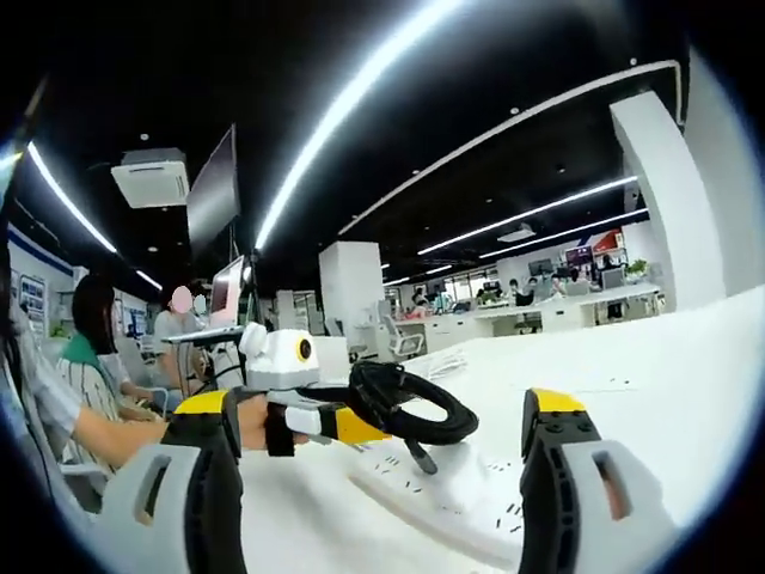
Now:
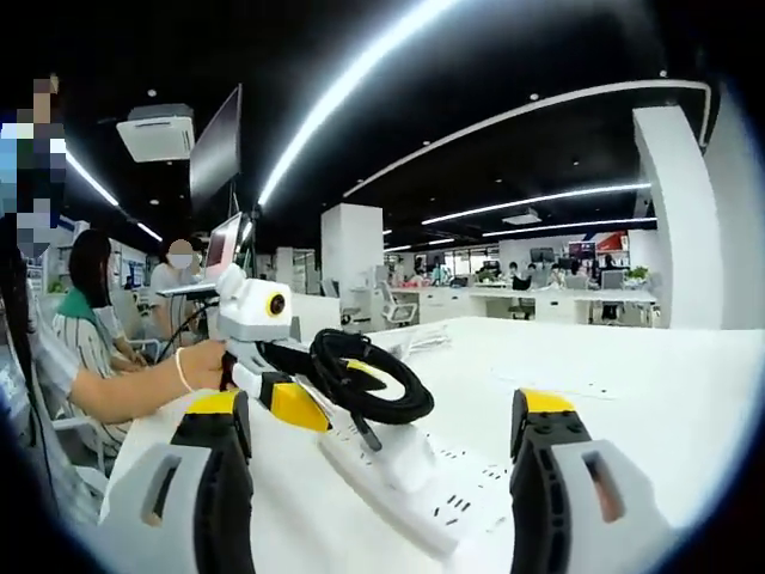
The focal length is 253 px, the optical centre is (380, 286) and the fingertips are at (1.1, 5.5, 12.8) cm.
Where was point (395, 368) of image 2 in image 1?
[432, 393]
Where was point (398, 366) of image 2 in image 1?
[435, 390]
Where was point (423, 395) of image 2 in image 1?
[466, 414]
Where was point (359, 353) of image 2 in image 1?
[395, 382]
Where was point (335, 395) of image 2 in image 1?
[386, 423]
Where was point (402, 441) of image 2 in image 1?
[455, 460]
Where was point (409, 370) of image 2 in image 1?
[446, 392]
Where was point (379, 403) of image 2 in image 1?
[430, 425]
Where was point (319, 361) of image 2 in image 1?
[365, 392]
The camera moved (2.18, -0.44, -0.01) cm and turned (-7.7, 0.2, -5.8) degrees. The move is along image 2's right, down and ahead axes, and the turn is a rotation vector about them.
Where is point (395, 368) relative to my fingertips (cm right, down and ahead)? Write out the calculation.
Match in image 1: (432, 393)
Lens distortion: too large to triangulate
Estimated depth ≈ 21.3 cm
Right of the camera ≈ 1.2 cm
Down from the camera ≈ 7.3 cm
Offset = (right, down, depth) - fingertips = (1.2, 7.3, 21.3) - (1.1, 5.5, 12.8) = (0.1, 1.8, 8.5) cm
If I closed now, would that point be between the fingertips? no
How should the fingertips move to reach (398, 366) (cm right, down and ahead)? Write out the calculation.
Match in image 1: (435, 390)
Lens distortion: small
Corrected for the turn = (435, 390) rotated by (7.7, -0.2, 5.8) degrees = (423, 357)
Shift in x = 423 - 398 = 25 px
Pixels from centre = 423 - 380 = 43 px
Depth = (focal length * move right - pixels from centre * move ahead) / shift = (253 * 2.18 - 43 * (-0.01)) / 25 = (551.54 - (-0.43)) / 25 = 551.97 / 25 = 22.1 cm
Right of the camera ≈ 1.6 cm
Down from the camera ≈ 7.3 cm
Offset = (right, down, depth) - fingertips = (1.6, 7.3, 22.1) - (1.1, 5.5, 12.8) = (0.5, 1.8, 9.3) cm
If I closed now, would that point be between the fingertips? no
